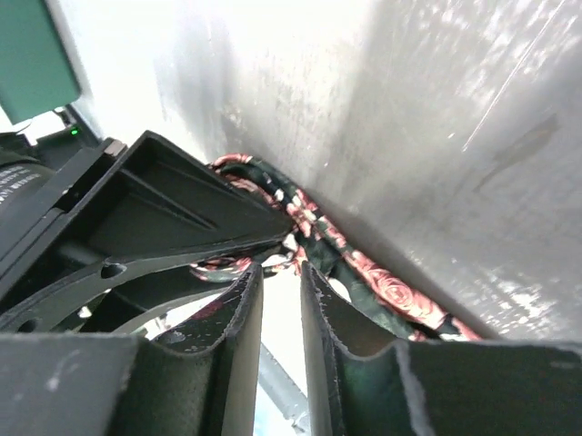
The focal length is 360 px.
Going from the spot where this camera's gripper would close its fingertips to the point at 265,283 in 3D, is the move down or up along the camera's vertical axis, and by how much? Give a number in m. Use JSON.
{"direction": "down", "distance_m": 0.025}

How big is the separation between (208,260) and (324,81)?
0.094m

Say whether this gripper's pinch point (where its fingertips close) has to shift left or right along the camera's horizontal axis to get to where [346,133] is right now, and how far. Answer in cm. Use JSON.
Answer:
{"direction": "right", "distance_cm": 2.3}

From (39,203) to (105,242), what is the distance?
0.029 m

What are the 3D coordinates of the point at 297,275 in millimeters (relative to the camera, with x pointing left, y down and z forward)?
(-4, 31, 199)

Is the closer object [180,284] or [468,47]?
[468,47]

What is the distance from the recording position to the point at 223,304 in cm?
9.7

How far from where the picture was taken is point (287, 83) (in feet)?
0.436

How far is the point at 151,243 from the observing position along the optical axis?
14.9 cm

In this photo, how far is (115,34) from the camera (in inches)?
9.76

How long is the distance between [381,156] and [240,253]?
82 mm

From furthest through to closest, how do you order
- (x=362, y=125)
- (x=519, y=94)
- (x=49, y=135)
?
(x=49, y=135), (x=362, y=125), (x=519, y=94)

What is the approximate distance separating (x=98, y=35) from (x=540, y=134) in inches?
12.41

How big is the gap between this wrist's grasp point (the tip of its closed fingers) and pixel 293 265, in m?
0.038

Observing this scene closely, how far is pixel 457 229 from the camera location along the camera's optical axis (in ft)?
0.347

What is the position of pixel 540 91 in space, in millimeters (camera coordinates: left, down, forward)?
(-52, -27, 73)

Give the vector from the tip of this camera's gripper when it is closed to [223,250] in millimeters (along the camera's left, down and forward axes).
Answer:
(26, -8, 5)

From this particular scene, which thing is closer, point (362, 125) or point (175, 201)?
point (362, 125)

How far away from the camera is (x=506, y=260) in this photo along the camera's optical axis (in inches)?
3.85

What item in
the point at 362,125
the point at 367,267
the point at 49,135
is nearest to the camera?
the point at 362,125

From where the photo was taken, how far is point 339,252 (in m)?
0.150

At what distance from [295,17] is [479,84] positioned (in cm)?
6.4

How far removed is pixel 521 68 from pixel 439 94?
0.064ft

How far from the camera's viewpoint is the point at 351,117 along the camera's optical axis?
11.7 centimetres

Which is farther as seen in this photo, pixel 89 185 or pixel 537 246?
pixel 89 185

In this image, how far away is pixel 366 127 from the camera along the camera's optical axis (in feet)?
0.375

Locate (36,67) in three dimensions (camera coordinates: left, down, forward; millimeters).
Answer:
(275, -166, 381)
